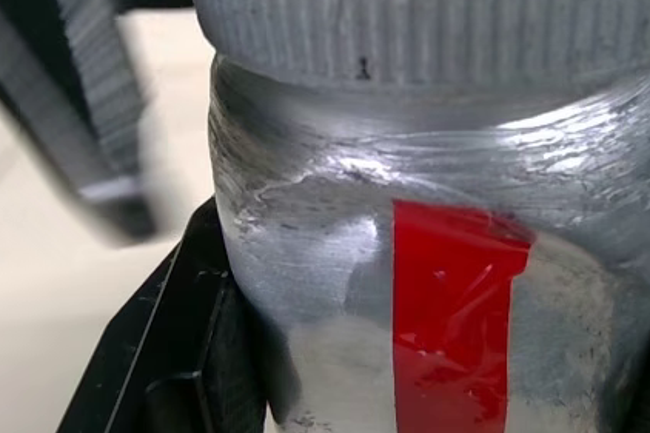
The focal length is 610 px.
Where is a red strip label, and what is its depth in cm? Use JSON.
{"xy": [459, 258], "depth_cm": 5.5}
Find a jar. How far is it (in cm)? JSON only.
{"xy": [415, 355], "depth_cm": 5.9}
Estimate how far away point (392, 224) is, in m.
0.055
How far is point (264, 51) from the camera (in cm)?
5.3
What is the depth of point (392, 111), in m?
0.052
